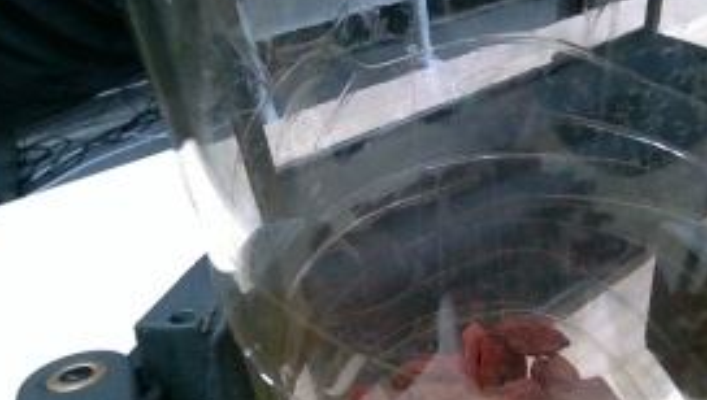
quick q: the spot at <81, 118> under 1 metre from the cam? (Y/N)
N
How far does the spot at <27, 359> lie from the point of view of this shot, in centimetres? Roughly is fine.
29
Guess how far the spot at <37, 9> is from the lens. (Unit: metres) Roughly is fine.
1.96
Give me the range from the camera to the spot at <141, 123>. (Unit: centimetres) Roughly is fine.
210
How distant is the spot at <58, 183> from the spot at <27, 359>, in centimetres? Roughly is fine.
172
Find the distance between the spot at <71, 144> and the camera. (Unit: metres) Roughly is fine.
2.08
